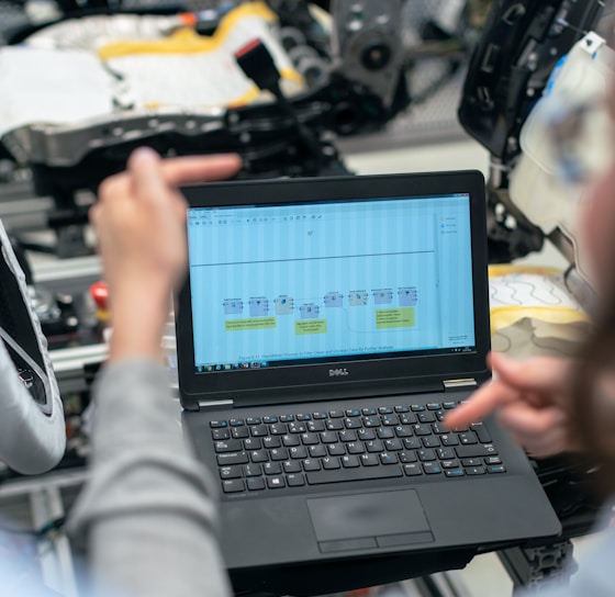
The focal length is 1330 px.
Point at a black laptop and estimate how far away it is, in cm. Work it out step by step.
Location: (347, 369)
Edges: (291, 181), (397, 553)
Size in pixels = √((397 − 291)² + (553 − 181)²) = 387 px
Actual size ≈ 36.9 cm
Distance = focal length × actual size / size in pixels = 1330 × 36.9 / 387 = 126.8 cm
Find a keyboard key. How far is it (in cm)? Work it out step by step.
Location: (353, 474)
Edges: (308, 479), (409, 465)
Size in pixels = √((409 − 308)² + (479 − 465)²) = 102 px
Actual size ≈ 9.3 cm
Distance = focal length × actual size / size in pixels = 1330 × 9.3 / 102 = 121.3 cm
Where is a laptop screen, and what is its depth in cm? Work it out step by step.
Location: (330, 280)
Edges: (189, 291), (472, 269)
Size in pixels = √((472 − 189)² + (291 − 269)²) = 284 px
Actual size ≈ 27.5 cm
Distance = focal length × actual size / size in pixels = 1330 × 27.5 / 284 = 128.8 cm
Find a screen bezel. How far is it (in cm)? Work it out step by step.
Location: (355, 370)
Edges: (179, 379), (484, 225)
Size in pixels = √((484 − 179)² + (379 − 225)²) = 342 px
Actual size ≈ 33.0 cm
Distance = focal length × actual size / size in pixels = 1330 × 33.0 / 342 = 128.3 cm
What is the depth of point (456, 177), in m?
1.291
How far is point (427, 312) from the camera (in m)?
1.296
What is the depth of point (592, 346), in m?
0.883
